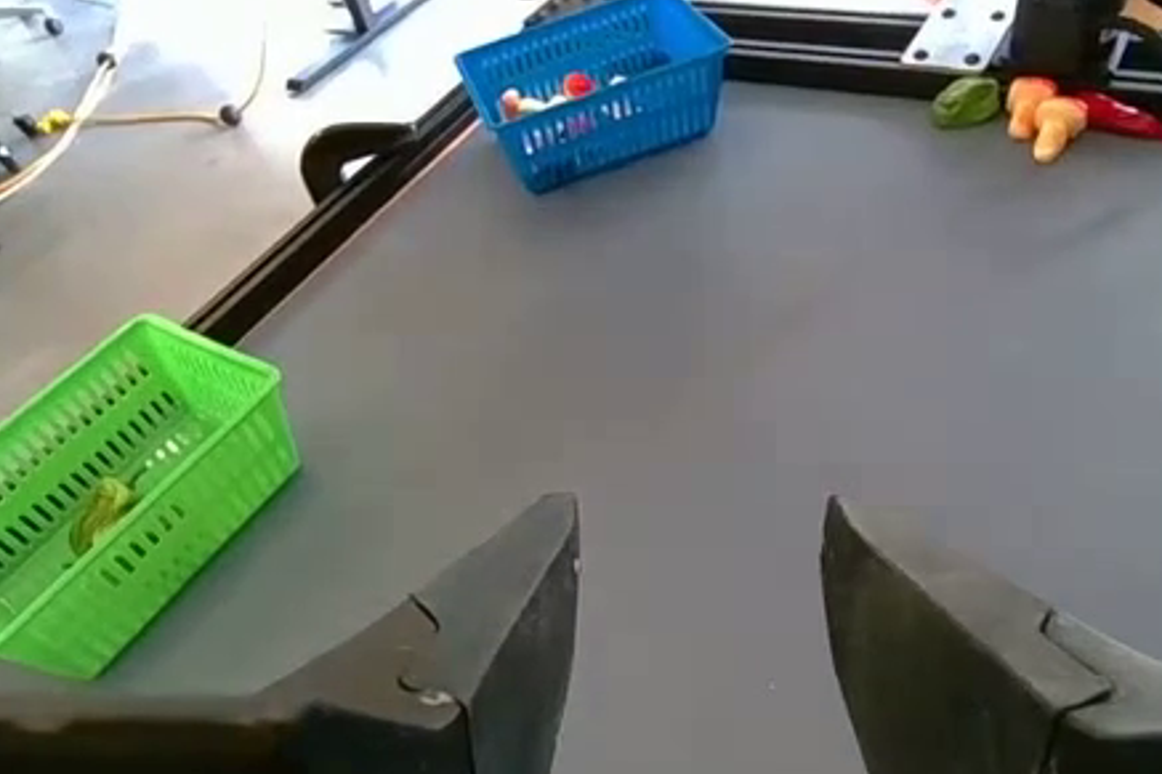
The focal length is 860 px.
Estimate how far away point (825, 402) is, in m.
0.380
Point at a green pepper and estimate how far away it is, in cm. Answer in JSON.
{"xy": [969, 99], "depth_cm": 48.9}
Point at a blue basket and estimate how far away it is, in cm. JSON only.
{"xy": [639, 38], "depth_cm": 59.1}
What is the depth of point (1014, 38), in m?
0.483
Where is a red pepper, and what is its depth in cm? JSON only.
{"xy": [1112, 118], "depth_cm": 45.9}
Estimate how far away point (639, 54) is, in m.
0.595
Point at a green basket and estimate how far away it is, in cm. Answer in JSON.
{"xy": [160, 416], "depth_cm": 44.2}
